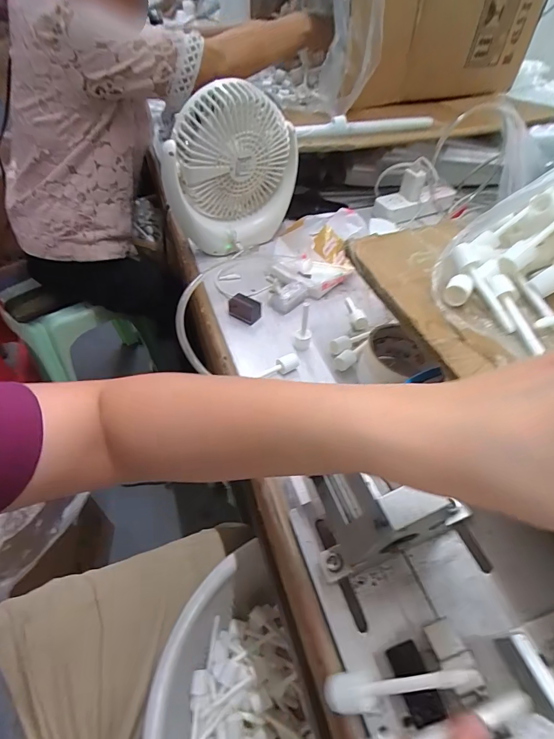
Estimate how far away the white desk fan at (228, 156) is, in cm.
54.2
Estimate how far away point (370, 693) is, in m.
0.199
